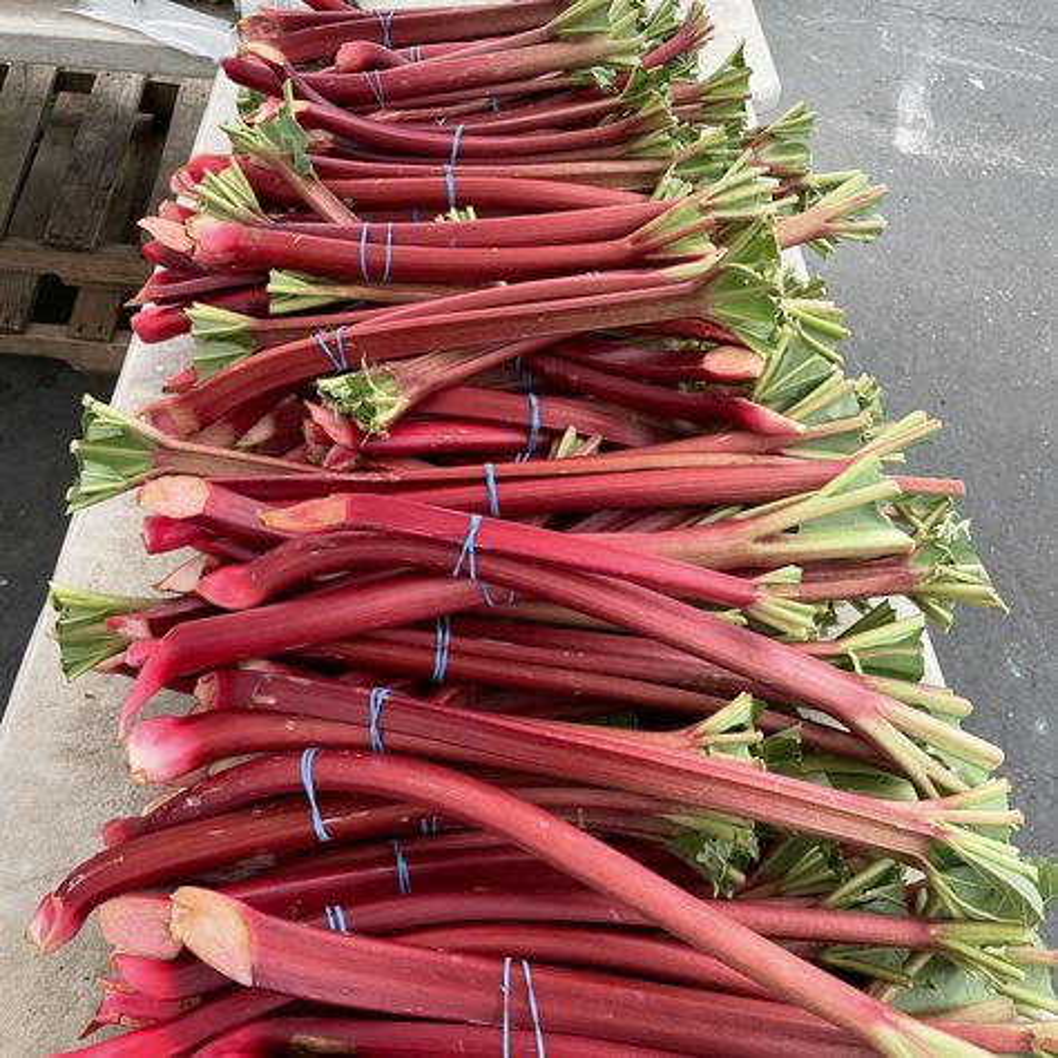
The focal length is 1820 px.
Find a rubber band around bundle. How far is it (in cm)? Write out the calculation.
Location: (313, 793)
Edge pixels: (306, 751), (320, 840)
Span in pixels = sqrt((320 - 306)^2 + (840 - 751)^2) = 90 px
Actual span: about 5.5 cm
Distance = focal length * actual span / span in pixels = 1820 * 5.5 / 90 = 111.2 cm
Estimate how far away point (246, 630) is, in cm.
114.9
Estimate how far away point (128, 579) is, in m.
1.466
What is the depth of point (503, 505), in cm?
120.3
